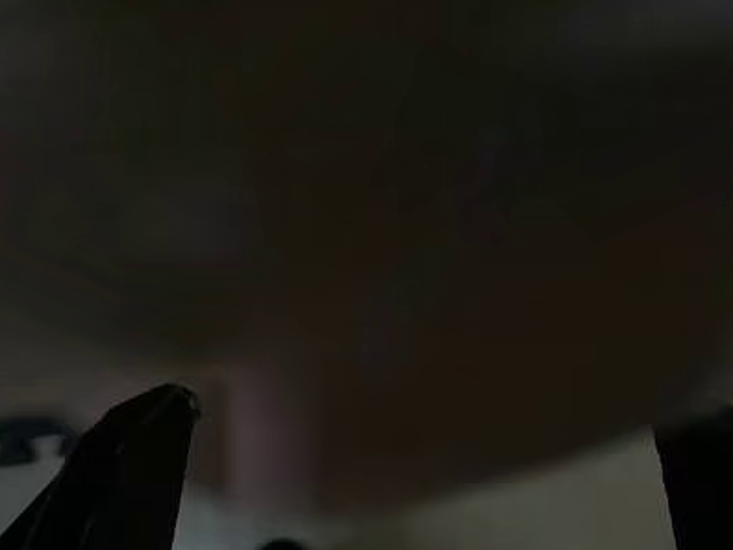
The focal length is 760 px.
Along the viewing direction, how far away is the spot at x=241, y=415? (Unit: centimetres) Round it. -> 12
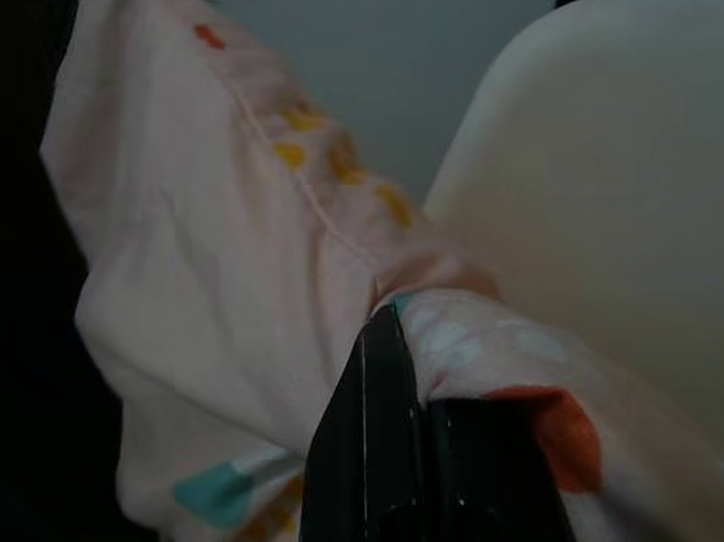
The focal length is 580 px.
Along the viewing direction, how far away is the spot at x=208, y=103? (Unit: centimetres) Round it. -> 17
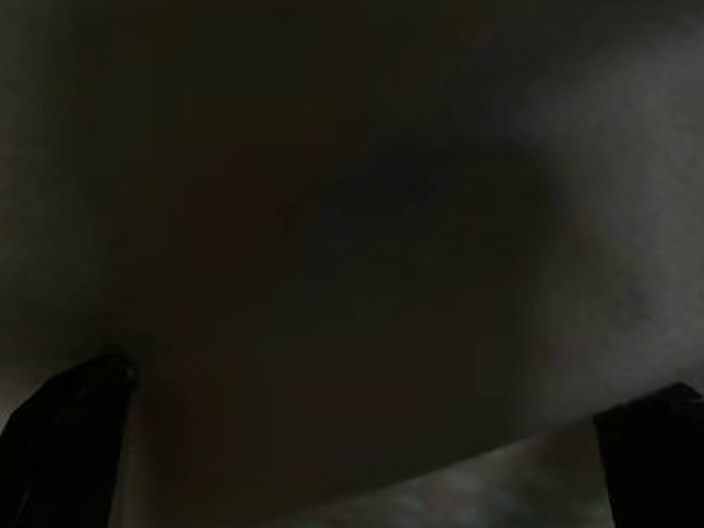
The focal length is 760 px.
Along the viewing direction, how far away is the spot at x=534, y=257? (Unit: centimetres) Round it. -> 8
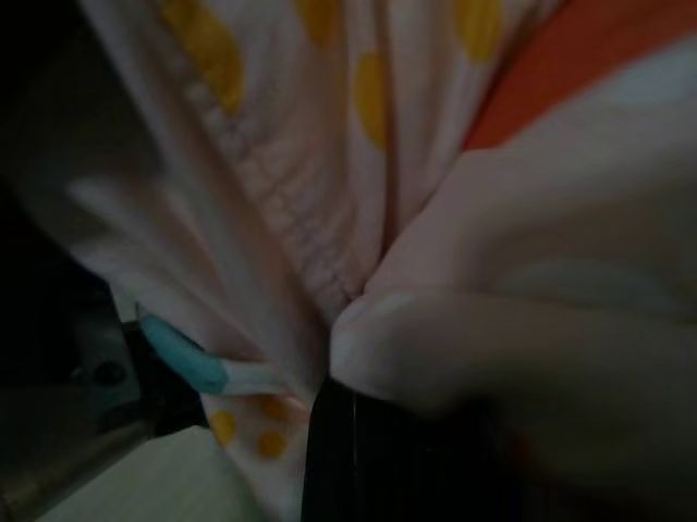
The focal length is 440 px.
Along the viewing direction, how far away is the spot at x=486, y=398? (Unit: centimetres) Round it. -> 7
